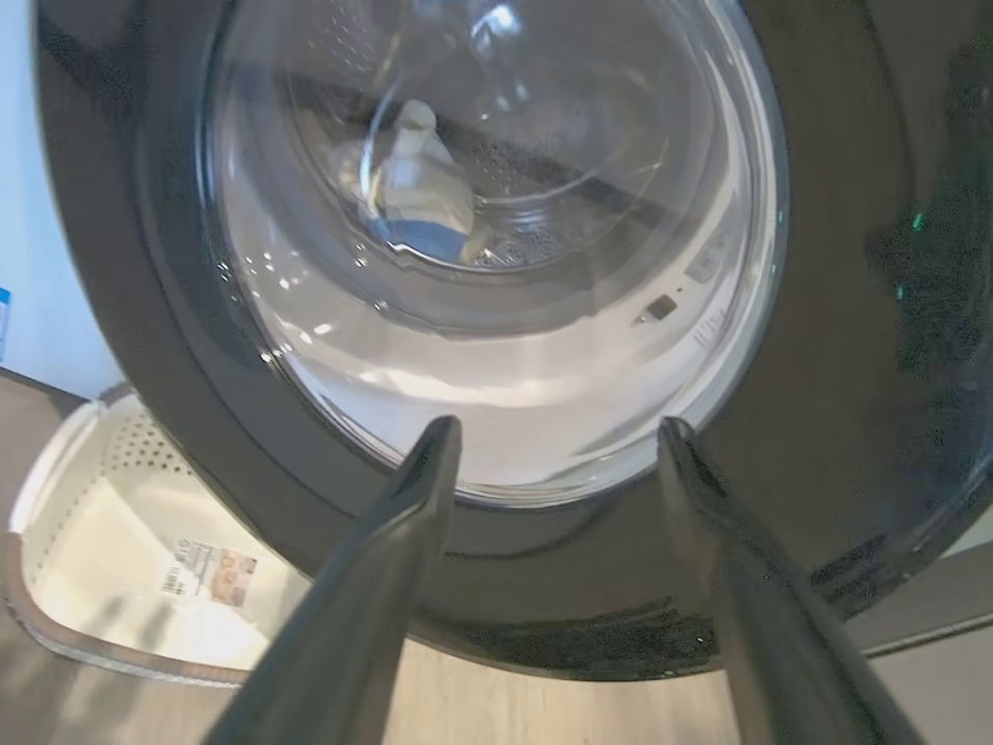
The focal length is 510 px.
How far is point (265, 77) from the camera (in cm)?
28.6
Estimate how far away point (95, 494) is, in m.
0.460
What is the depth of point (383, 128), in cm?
32.3
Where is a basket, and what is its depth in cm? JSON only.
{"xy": [151, 591], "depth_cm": 46.1}
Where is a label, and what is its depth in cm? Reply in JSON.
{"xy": [211, 572], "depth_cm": 50.5}
